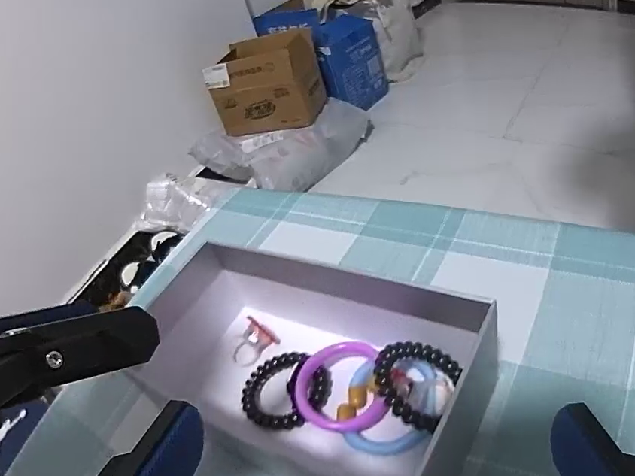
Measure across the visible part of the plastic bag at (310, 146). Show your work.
Physical span ≈ 42.5 cm
Opposite edges: (216, 172), (366, 131)
Span in pixels = √((366 − 216)² + (172 − 131)²) = 156 px
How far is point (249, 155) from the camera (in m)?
1.09
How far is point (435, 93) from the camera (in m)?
1.42
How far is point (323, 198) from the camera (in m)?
0.39
